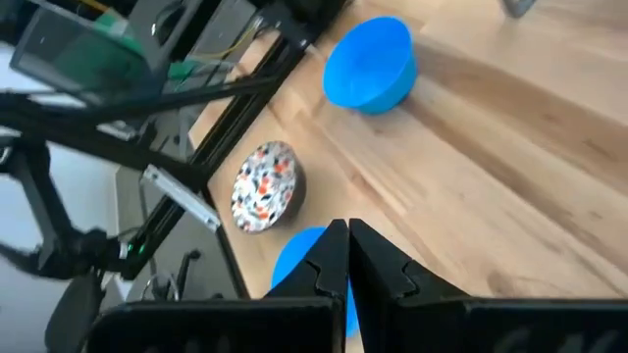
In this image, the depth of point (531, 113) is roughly 29 centimetres.
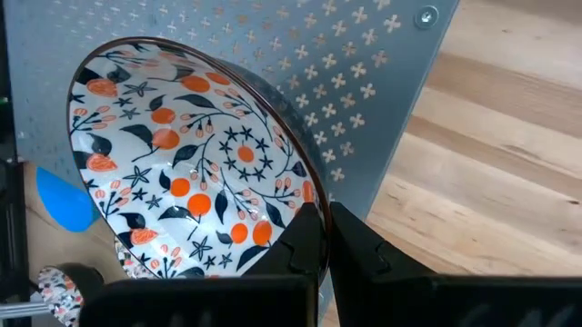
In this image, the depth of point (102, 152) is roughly 15 centimetres.
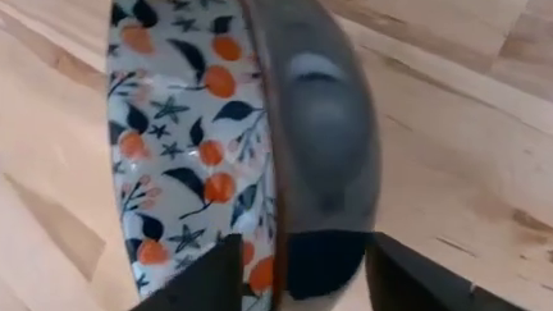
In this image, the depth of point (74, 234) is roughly 28 centimetres.
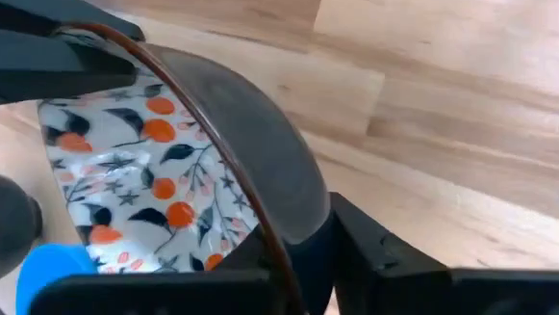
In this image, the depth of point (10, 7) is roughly 8 centimetres.
